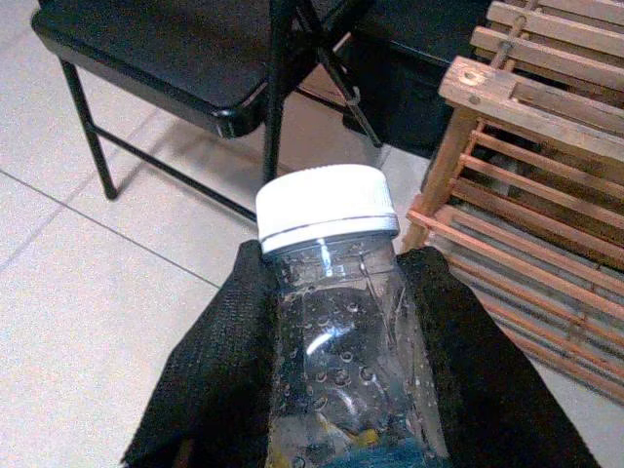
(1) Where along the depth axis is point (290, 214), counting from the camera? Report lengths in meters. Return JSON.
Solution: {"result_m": 0.080}
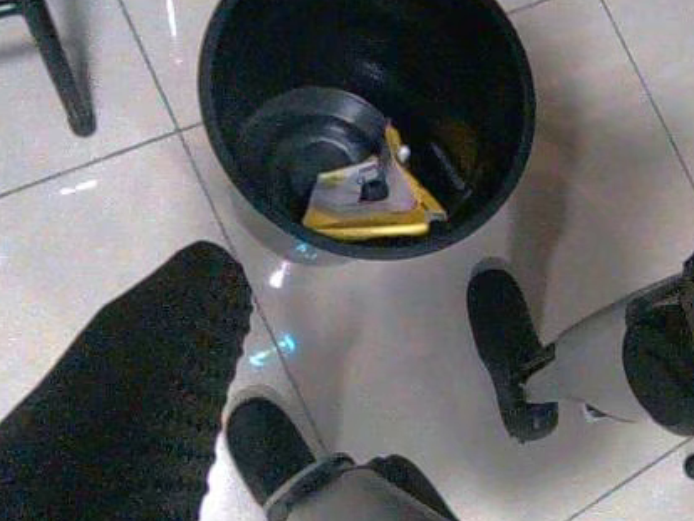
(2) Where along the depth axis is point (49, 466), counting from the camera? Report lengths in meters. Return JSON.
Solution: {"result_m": 0.063}
